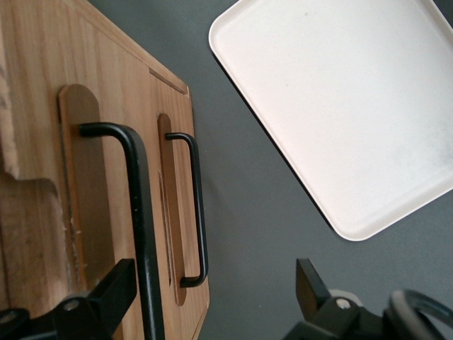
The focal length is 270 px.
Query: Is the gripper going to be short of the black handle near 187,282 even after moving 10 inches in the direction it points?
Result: no
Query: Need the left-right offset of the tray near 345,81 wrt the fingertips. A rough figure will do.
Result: 7 inches to the right
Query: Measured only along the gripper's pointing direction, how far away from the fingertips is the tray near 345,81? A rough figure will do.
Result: 10 inches
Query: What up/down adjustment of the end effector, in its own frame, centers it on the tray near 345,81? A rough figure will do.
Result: 6 inches up
